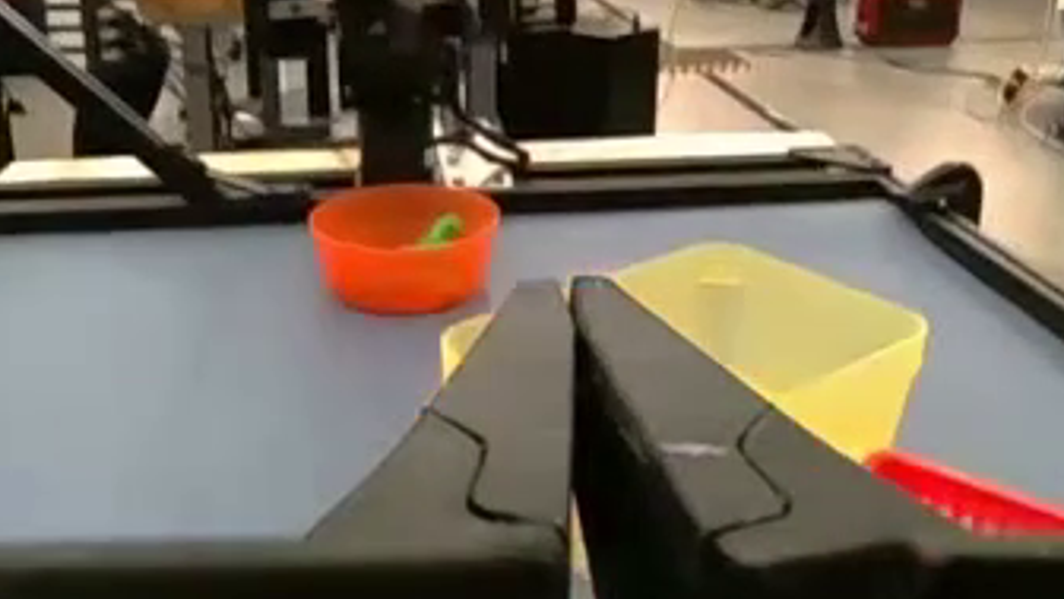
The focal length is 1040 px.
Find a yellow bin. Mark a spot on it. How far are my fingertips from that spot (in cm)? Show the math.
Where the fingertips would meet: pixel (564, 352), depth: about 10.9 cm
Yellow bin: pixel (821, 343), depth: about 48.5 cm
Ahead = object depth - fingertip depth = 48.5 - 10.9 = 37.6 cm
Right of the fingertips: about 15.7 cm
Down from the fingertips: about 6.0 cm
Straight-line distance = sqrt(ahead^2 + right^2 + down^2) = sqrt(37.6^2 + 15.7^2 + 6.0^2) = 41.2 cm
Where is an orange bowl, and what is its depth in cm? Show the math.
Location: (397, 280)
Edges: (318, 248), (492, 248)
Apparent size = 492 - 318 = 174 px
Physical size: about 10.2 cm
Distance from the camera = focal length * physical size / apparent size = 1040 * 10.2 / 174 = 61.0 cm
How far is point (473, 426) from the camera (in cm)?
7.4
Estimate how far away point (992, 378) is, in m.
0.520
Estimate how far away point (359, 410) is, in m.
0.505
